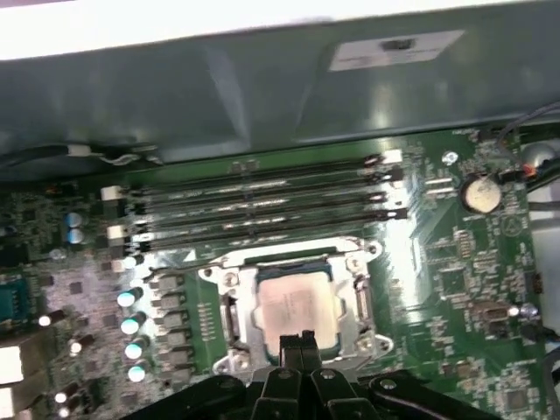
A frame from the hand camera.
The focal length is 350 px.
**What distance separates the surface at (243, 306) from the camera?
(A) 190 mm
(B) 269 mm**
A

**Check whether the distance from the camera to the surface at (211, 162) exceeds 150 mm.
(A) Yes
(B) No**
A

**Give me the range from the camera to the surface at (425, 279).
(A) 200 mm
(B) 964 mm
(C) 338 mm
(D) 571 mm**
A

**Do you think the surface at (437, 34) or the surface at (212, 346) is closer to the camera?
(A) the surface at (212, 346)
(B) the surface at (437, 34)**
B

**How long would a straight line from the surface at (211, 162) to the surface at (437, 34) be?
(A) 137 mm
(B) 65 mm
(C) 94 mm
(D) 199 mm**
A

